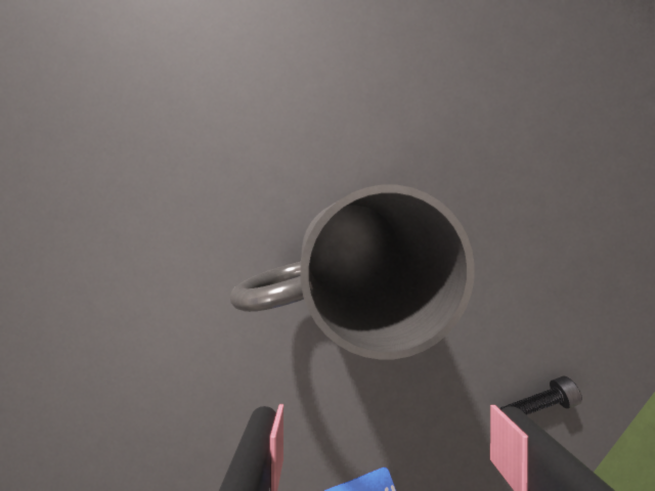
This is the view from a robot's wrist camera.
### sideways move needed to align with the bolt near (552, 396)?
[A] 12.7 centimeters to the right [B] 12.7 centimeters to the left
[A]

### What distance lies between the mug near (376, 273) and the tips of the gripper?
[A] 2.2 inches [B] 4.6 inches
[B]

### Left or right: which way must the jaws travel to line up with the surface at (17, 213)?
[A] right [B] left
[B]

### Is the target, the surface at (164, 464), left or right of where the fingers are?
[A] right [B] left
[B]

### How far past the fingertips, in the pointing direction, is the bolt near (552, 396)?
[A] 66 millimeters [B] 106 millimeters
[B]

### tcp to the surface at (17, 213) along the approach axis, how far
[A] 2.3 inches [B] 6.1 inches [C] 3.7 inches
[C]

